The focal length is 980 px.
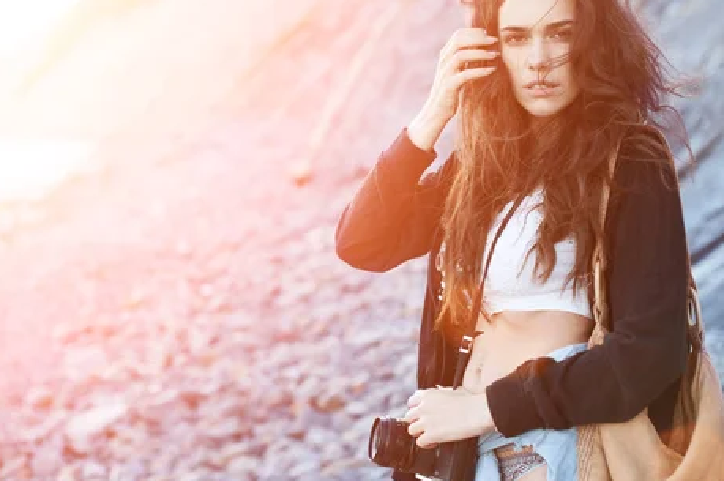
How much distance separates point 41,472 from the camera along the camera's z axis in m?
6.58

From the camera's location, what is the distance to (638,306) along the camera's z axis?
7.35ft

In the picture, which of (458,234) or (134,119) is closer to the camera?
(458,234)

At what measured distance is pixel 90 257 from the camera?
37.4 feet

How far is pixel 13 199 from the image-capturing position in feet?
47.4

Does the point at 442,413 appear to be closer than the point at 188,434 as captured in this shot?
Yes

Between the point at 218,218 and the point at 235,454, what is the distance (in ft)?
20.2

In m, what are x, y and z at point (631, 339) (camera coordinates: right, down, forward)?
(0.61, 0.22, 2.22)

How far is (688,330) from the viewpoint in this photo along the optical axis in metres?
2.39

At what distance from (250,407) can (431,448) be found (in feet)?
16.2

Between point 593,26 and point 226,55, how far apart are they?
16.3 metres

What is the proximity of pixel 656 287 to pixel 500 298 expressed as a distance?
48 centimetres

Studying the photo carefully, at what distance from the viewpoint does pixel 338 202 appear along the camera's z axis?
41.2ft

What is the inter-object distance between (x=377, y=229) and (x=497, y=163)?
406 mm

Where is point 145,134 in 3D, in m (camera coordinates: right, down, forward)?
(-4.06, -1.99, 18.52)

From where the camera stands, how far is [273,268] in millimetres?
10706

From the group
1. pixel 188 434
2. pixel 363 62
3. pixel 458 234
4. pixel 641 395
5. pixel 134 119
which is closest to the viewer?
pixel 641 395

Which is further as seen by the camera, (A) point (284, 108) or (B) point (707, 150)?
(A) point (284, 108)

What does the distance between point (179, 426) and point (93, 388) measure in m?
1.21

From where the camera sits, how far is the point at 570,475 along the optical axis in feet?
7.65

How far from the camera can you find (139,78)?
69.3ft

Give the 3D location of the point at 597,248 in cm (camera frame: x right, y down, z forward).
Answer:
(56, 2, 236)

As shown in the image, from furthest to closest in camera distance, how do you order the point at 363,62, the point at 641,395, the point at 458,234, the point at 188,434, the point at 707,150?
the point at 363,62 > the point at 707,150 > the point at 188,434 > the point at 458,234 > the point at 641,395
